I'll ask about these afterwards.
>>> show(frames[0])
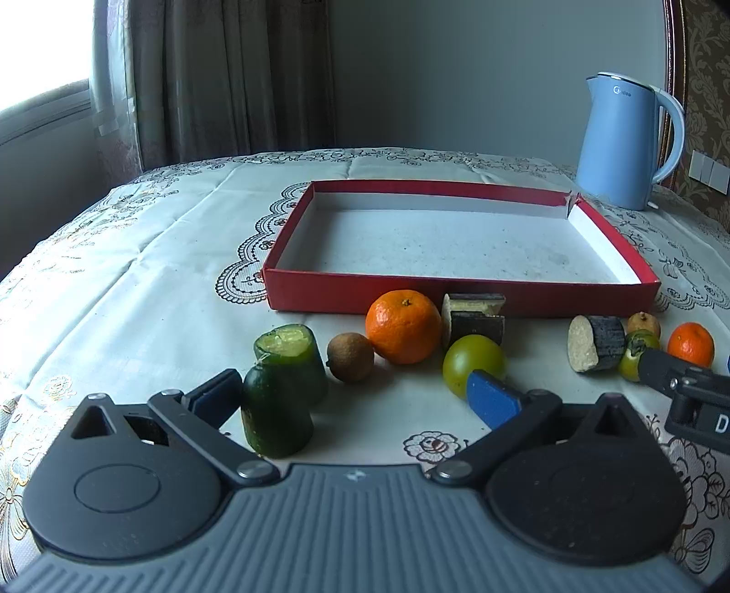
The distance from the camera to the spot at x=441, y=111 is 1078 millimetres.
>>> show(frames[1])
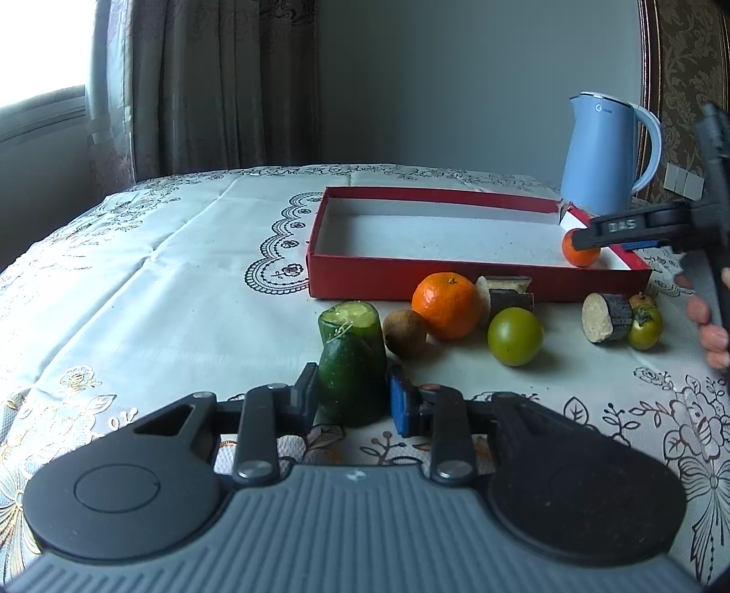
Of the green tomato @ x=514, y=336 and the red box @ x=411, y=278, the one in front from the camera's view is the green tomato.
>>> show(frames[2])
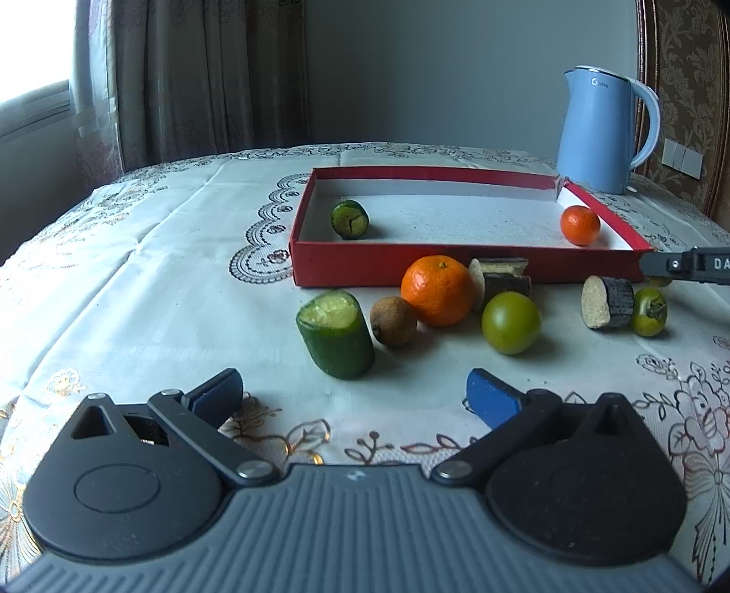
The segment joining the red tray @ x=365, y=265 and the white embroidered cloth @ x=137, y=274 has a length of 193 millimetres.
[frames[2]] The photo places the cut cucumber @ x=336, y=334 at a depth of 149 millimetres.
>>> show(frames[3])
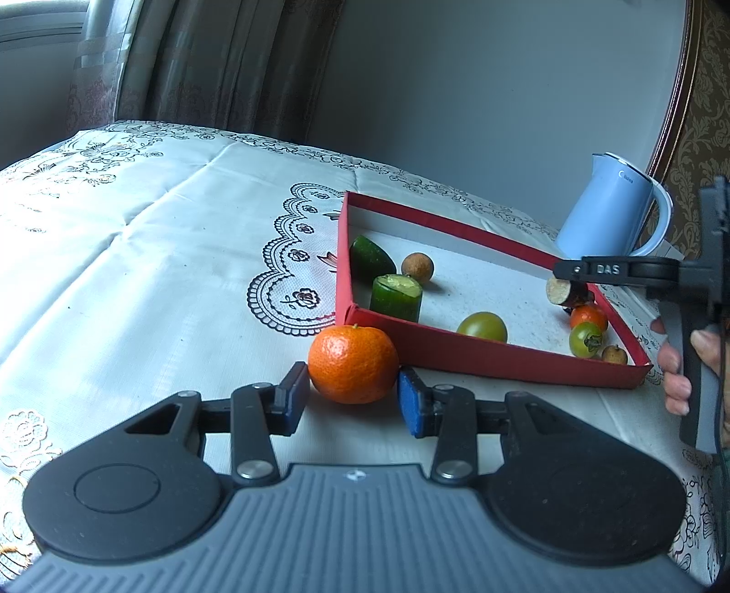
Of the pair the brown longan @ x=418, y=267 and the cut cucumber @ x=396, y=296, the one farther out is the brown longan.
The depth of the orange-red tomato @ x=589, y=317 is 282 millimetres.
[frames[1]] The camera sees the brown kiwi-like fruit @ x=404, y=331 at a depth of 183 millimetres.
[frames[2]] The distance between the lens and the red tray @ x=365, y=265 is 214 millimetres.
